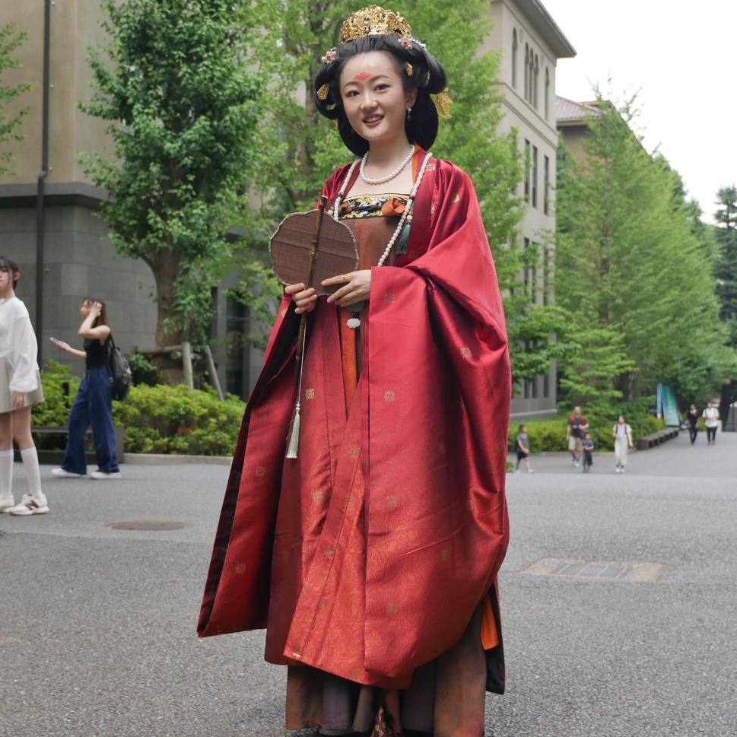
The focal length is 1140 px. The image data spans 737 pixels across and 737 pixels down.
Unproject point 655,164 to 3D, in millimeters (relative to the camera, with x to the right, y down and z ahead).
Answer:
(10677, -7569, 42304)

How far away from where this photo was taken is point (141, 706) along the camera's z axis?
387 centimetres

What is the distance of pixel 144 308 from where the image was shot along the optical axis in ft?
80.1

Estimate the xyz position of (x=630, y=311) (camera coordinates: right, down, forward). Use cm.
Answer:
(935, -204, 4067)

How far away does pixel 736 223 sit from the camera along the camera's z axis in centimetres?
7153

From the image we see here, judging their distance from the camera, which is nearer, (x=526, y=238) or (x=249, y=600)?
(x=249, y=600)

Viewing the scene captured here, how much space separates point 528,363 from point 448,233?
84.9 ft

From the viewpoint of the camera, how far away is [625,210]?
40645 mm

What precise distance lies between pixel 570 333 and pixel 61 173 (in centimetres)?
1454

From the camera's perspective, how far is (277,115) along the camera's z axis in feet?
76.0

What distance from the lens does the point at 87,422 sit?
12.6 metres

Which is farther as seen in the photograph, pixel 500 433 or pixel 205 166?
pixel 205 166

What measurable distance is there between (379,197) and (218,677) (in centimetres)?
189

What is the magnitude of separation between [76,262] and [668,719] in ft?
65.8

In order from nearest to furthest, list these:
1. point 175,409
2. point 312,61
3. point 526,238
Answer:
point 175,409, point 312,61, point 526,238

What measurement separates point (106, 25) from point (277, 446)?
1776 cm

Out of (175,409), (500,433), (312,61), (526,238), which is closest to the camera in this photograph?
(500,433)

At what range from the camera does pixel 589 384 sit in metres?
39.3

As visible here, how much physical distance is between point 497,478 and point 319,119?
20776mm

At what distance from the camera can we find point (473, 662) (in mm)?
3428

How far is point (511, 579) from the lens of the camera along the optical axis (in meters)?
6.59

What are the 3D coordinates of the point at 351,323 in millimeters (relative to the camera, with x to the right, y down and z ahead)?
(-55, -142, 3610)
